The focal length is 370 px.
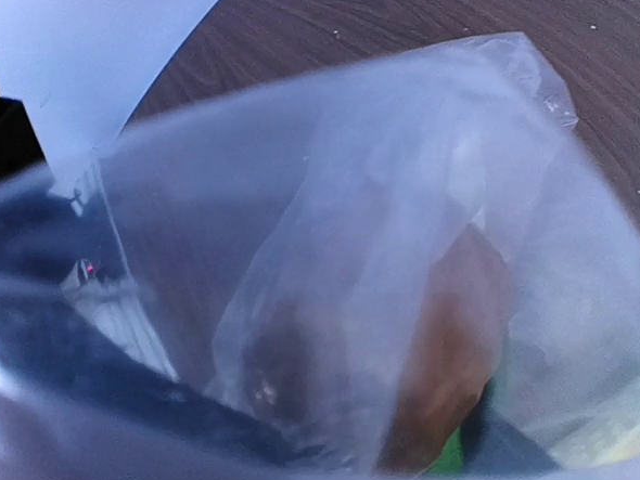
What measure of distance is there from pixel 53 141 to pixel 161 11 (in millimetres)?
320

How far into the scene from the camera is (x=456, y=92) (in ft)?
0.955

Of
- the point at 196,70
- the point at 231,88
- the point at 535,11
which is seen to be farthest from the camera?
the point at 196,70

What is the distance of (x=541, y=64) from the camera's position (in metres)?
0.248

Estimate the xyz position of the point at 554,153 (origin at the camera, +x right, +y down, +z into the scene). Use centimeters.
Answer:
(18.3, -6.7, 24.0)

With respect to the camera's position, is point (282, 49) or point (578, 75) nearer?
point (578, 75)

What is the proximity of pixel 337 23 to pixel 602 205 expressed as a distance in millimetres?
322

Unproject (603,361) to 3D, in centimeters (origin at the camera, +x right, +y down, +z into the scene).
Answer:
(20.2, 8.8, 19.8)

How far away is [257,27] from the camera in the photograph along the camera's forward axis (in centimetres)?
42.7

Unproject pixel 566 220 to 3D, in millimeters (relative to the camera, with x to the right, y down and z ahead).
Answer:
(182, -14, 230)

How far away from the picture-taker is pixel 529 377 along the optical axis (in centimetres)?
22.6

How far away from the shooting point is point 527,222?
247mm

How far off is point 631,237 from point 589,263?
0.040 metres

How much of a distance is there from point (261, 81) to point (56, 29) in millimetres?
381

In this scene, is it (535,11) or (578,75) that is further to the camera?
(535,11)

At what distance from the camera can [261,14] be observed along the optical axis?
1.405 ft

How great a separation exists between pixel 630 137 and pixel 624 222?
0.069m

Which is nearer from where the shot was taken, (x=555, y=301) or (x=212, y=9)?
(x=555, y=301)

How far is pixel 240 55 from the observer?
0.431 meters

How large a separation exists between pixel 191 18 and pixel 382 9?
0.367 m

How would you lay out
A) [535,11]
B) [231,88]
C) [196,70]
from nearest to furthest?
1. [535,11]
2. [231,88]
3. [196,70]

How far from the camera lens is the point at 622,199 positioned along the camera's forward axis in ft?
0.675

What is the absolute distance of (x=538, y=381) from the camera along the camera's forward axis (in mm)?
221
